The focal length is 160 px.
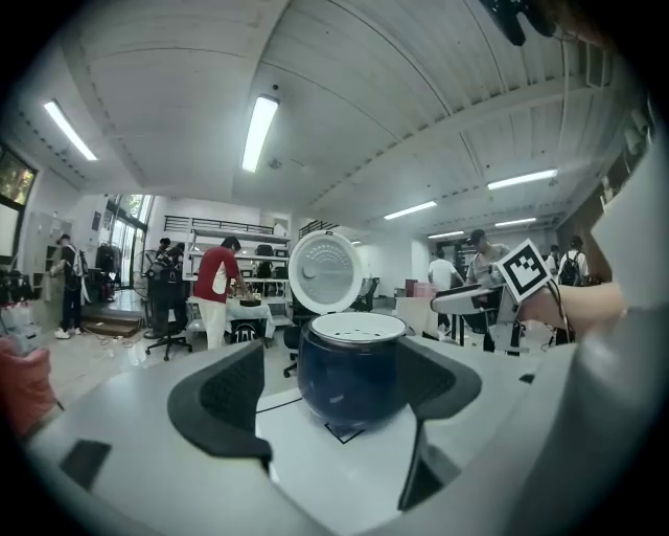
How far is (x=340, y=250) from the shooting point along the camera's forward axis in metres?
0.541

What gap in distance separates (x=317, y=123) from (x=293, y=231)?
7.973 ft

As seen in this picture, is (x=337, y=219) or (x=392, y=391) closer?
(x=392, y=391)

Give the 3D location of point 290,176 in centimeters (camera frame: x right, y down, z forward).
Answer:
(-78.6, -160.8, 258.4)

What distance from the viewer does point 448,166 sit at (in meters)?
2.030

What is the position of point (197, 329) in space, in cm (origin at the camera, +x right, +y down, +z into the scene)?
(-223.8, 105.5, 200.3)

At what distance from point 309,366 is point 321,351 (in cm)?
5.7

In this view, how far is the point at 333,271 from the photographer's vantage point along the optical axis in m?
0.521

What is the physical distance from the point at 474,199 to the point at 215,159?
5.213m

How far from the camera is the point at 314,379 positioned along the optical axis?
27.9 centimetres

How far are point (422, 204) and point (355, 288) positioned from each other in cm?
314.2

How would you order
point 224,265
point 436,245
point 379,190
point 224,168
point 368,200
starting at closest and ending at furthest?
point 224,265 < point 224,168 < point 379,190 < point 368,200 < point 436,245

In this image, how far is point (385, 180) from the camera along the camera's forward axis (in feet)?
8.844

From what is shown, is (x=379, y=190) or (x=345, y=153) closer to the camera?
(x=345, y=153)

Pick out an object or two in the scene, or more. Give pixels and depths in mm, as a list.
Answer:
- cooker (348,374): 251 mm

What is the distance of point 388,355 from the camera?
0.857 ft

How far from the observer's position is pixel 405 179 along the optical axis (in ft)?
8.501

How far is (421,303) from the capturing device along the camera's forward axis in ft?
4.947
